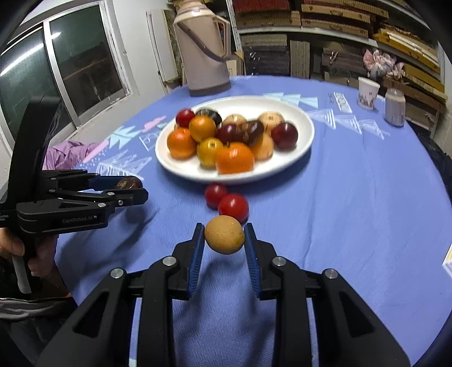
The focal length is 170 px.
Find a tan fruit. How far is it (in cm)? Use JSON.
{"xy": [223, 233], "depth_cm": 11.0}
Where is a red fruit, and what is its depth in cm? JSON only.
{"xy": [233, 205], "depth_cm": 16.4}
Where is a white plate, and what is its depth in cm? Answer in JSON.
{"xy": [250, 106], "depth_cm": 34.0}
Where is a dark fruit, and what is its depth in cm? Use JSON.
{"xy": [284, 135], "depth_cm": 21.6}
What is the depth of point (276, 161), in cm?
22.5
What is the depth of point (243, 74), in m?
1.257
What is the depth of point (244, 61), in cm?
120.9
